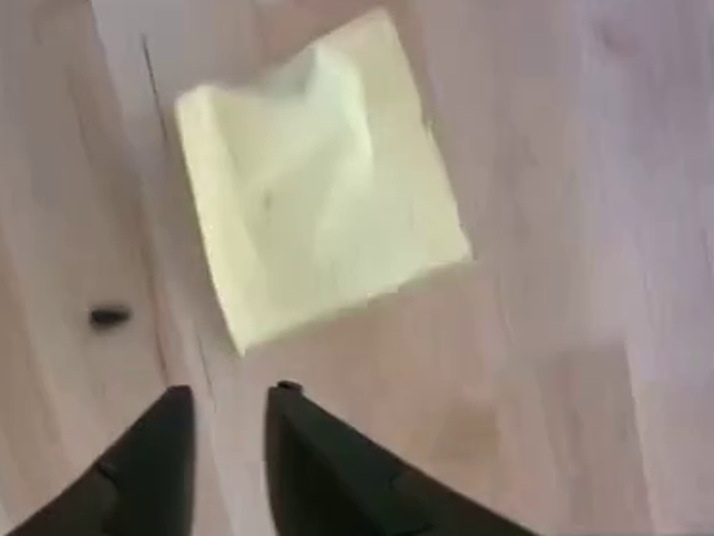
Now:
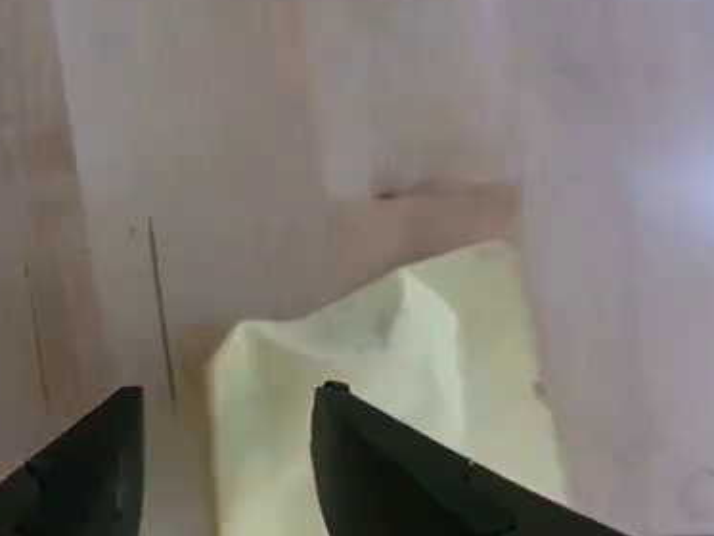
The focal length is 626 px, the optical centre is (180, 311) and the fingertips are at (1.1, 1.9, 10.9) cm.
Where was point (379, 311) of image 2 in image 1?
[299, 74]
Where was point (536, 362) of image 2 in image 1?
[420, 99]
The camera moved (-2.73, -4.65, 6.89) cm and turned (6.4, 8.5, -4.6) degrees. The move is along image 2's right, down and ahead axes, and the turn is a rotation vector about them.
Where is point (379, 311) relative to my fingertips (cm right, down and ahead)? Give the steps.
In image 1: (299, 74)
Lens distortion: small
Corrected for the turn = (299, 74) rotated by (-6.4, -8.5, 4.6) degrees = (217, 161)
Disparity in x = 217 - 379 = -162 px
Pixels from centre = 217 - 180 = 37 px
Depth = (focal length * move right - pixels from centre * move ahead) / disparity = (626 * (-2.73) - 37 * 6.89) / (-162) = (-1708.98 - 254.93) / (-162) = -1963.91 / (-162) = 12.1 cm
Right of the camera = (x - centre x) * depth / focal length = (379 - 180) * 12.1 / 626 = 3.8 cm
Down from the camera = (y - centre y) * depth / focal length = (311 - 311) * 12.1 / 626 = 0.0 cm
From the fingertips = (right, down, depth) - fingertips = (3.8, 0.0, 12.1) - (1.1, 1.9, 10.9) = (2.7, -1.9, 1.2) cm
Between the fingers? no
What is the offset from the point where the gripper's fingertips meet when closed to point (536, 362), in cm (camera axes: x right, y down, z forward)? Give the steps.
In image 1: (420, 99)
Lens distortion: small
Corrected for the turn = (420, 99) rotated by (-6.4, -8.5, 4.6) degrees = (325, 197)
Disparity in x = 325 - 536 = -211 px
Pixels from centre = 325 - 180 = 145 px
Depth = (focal length * move right - pixels from centre * move ahead) / disparity = (626 * (-2.73) - 145 * 6.89) / (-211) = (-1708.98 - 999.05) / (-211) = -2708.03 / (-211) = 12.8 cm
Right of the camera = (x - centre x) * depth / focal length = (536 - 180) * 12.8 / 626 = 7.3 cm
Down from the camera = (y - centre y) * depth / focal length = (362 - 311) * 12.8 / 626 = 1.0 cm
From the fingertips = (right, down, depth) - fingertips = (7.3, 1.0, 12.8) - (1.1, 1.9, 10.9) = (6.2, -0.9, 1.9) cm
Between the fingers? no
